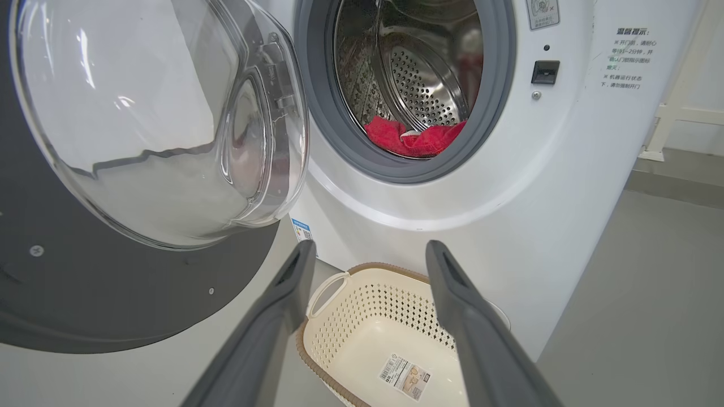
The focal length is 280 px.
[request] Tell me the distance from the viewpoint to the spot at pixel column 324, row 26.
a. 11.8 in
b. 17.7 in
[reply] b
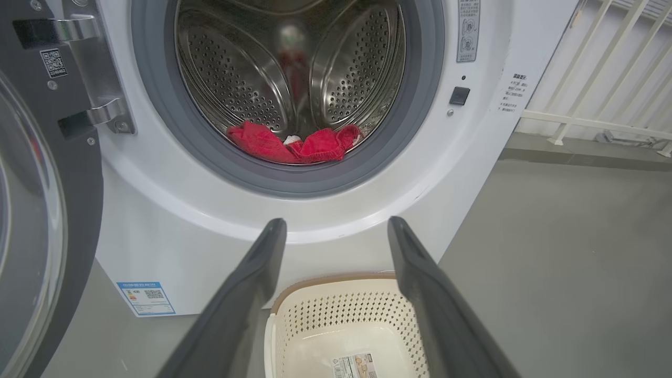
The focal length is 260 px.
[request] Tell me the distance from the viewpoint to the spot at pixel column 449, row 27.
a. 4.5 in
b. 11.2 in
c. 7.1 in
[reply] b
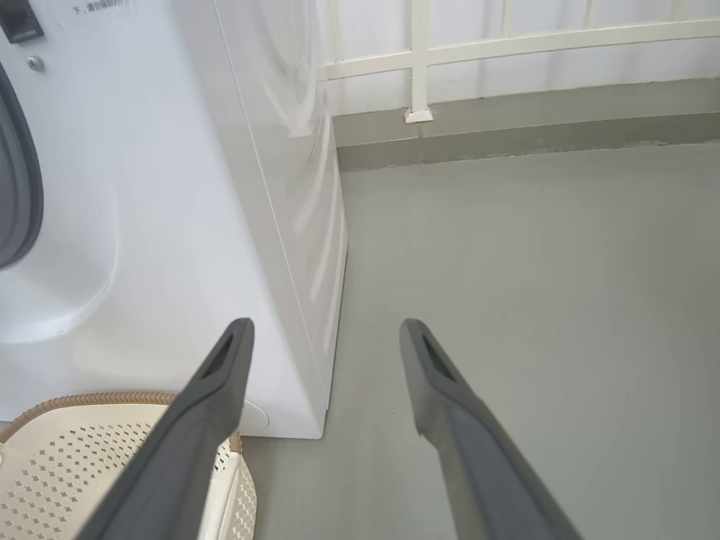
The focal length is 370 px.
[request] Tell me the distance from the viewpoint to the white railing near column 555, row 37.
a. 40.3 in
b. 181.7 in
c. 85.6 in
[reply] a
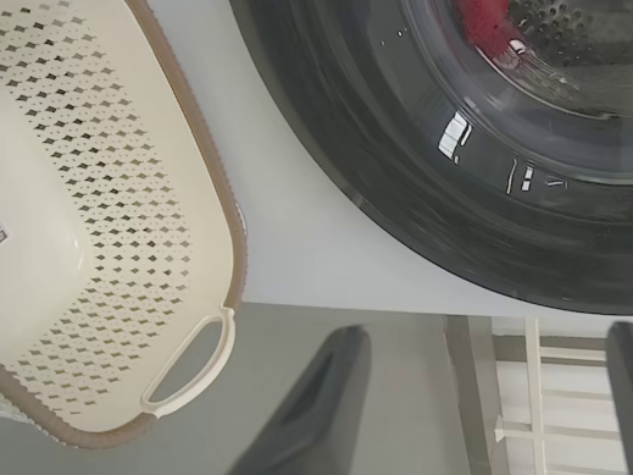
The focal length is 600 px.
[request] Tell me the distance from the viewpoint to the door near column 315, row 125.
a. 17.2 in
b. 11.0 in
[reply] a
